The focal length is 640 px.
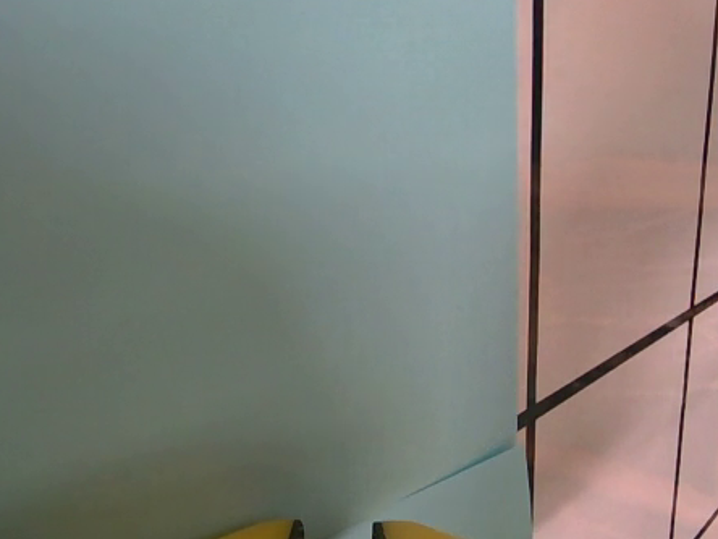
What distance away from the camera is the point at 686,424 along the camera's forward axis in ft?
0.735

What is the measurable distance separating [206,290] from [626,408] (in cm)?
14.5

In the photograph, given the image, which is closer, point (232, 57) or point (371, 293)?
point (232, 57)

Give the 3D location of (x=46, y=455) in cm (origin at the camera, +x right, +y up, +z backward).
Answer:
(-3.4, -2.0, -6.6)

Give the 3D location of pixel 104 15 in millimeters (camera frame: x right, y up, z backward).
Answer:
(-26, 26, -67)

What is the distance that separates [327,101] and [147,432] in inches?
1.97

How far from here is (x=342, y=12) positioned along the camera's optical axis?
9.0cm

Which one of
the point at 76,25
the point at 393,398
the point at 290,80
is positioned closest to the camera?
the point at 76,25

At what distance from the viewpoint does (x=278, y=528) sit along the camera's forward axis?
8.3cm

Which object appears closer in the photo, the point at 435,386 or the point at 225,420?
the point at 225,420

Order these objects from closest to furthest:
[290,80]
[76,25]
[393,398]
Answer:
1. [76,25]
2. [290,80]
3. [393,398]

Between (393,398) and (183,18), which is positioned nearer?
(183,18)

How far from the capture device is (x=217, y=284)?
8.0 cm

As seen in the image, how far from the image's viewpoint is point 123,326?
0.071 m

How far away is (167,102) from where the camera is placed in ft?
0.239

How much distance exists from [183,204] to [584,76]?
0.101m

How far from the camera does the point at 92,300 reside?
68mm

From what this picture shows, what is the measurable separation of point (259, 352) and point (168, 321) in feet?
0.048

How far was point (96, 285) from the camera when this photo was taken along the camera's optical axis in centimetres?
6.8

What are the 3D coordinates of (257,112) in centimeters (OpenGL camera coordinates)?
(-1.3, 2.0, -8.2)

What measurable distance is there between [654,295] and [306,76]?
13.9 cm

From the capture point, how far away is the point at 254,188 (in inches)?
3.25

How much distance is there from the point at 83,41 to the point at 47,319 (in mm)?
29
